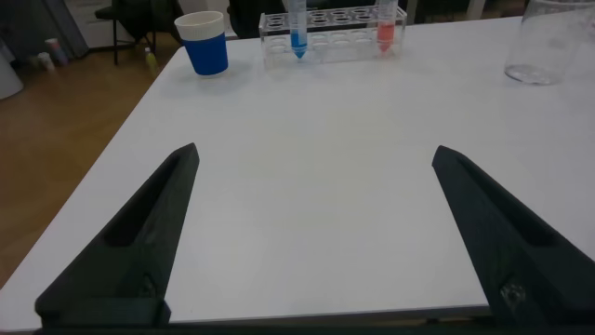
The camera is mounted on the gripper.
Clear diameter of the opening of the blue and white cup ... 6.8 centimetres
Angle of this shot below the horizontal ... 43°
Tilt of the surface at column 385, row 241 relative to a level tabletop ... 0°
